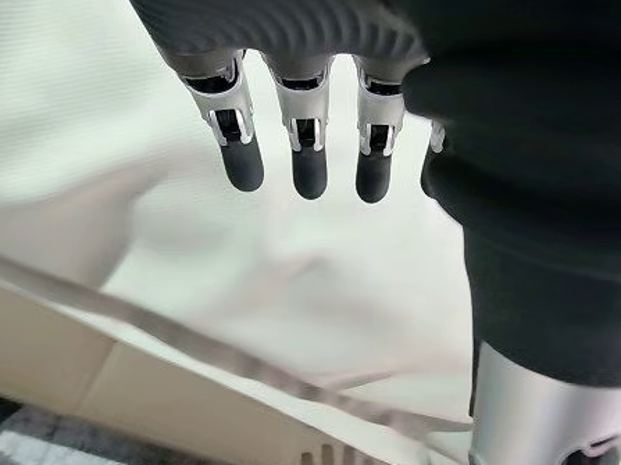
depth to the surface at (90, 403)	378 mm
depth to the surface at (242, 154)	161 mm
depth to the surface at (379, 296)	351 mm
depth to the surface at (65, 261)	330 mm
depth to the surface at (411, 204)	358 mm
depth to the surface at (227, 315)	342 mm
